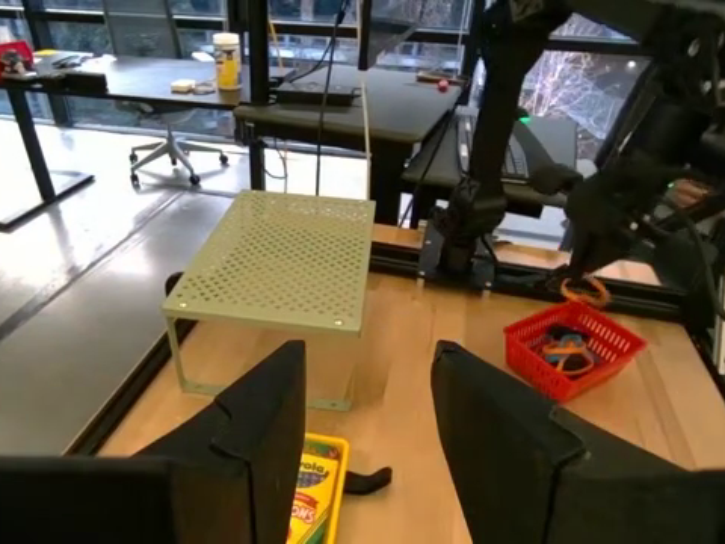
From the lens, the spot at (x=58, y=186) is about 272.3 centimetres away.
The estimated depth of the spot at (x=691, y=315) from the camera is 75.0 centimetres.
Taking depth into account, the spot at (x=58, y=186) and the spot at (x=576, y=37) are 290.2 centimetres apart.
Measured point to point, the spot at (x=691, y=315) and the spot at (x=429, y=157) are 56.7 centimetres apart.
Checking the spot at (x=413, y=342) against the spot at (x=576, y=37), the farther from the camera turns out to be the spot at (x=576, y=37).
